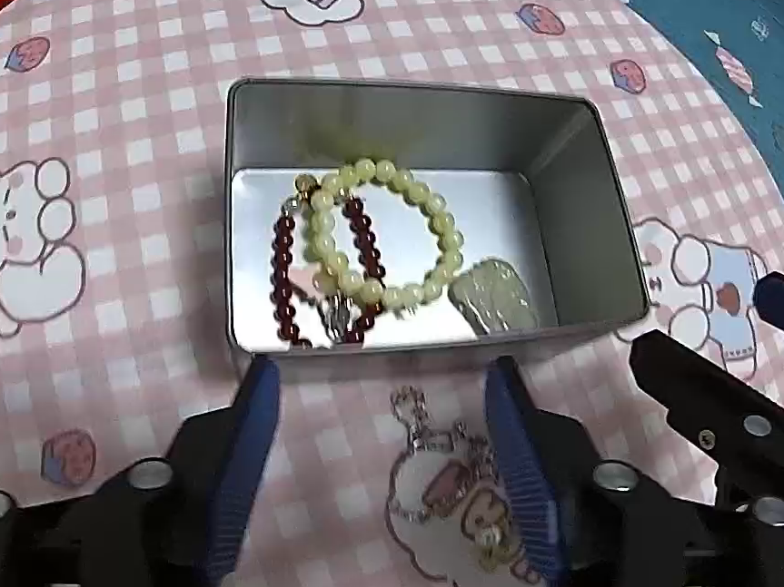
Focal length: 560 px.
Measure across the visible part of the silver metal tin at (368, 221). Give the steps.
Real size ~ 16.4 cm
Endpoints: (225, 221), (629, 221)
Size in the image = 629 - 225 = 404 px
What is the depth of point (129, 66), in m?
0.252
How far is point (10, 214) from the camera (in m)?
0.211
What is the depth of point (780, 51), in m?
0.892
